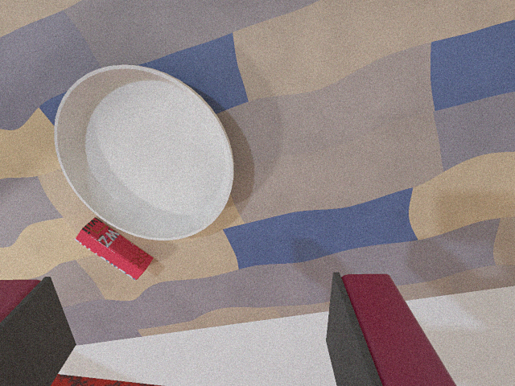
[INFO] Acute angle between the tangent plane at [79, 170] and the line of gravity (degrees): 28
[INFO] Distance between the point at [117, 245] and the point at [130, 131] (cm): 9.0
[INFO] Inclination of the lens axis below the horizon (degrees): 62
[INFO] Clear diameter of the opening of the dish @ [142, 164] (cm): 10.8
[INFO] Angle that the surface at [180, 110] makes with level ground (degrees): 0
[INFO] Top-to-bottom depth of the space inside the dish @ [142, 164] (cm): 1.4
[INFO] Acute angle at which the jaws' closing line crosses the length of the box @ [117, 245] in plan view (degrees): 41
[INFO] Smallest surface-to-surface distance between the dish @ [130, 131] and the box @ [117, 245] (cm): 2.1
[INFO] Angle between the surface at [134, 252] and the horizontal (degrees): 90
